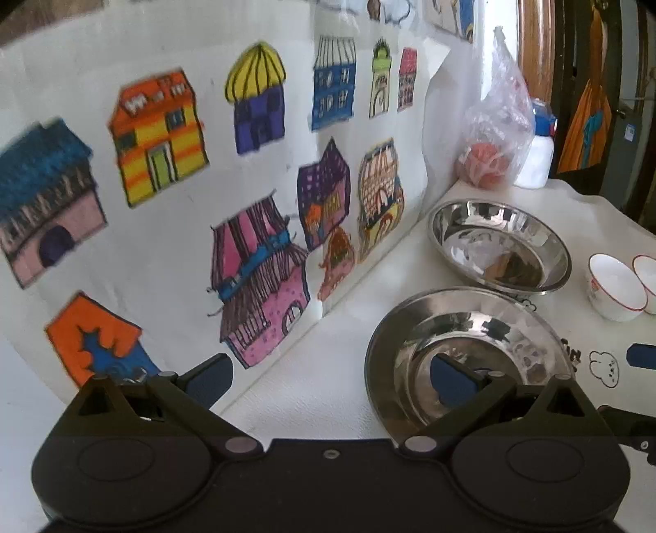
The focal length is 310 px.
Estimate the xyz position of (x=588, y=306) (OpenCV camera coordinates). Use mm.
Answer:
(274, 25, 240)

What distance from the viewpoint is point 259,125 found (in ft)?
0.44

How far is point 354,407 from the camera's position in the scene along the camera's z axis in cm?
19.3

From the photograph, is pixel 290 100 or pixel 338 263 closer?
pixel 290 100

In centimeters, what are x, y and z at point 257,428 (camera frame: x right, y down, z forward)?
(-4.8, 9.6, 18.2)

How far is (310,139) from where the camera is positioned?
167 mm

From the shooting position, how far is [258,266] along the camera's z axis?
17.6cm

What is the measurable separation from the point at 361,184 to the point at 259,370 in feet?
0.53

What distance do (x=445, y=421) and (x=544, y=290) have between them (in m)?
0.23

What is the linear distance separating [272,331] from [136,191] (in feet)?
0.45

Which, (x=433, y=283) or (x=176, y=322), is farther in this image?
(x=433, y=283)

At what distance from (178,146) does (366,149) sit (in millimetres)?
155

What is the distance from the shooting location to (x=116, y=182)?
0.09 metres

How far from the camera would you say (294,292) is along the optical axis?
0.709 ft

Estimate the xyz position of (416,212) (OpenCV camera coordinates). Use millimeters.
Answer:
(97, -80, 332)

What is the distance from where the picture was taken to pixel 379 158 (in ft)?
0.80

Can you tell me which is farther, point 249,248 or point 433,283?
point 433,283

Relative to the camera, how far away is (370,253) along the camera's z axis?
0.28 m

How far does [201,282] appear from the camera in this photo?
14.4 centimetres

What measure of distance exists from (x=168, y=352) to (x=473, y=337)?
21.8 cm

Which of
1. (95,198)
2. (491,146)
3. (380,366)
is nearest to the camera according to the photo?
(95,198)

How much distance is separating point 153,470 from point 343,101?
0.688ft

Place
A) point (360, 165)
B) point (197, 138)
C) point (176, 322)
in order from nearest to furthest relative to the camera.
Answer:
point (197, 138) → point (176, 322) → point (360, 165)
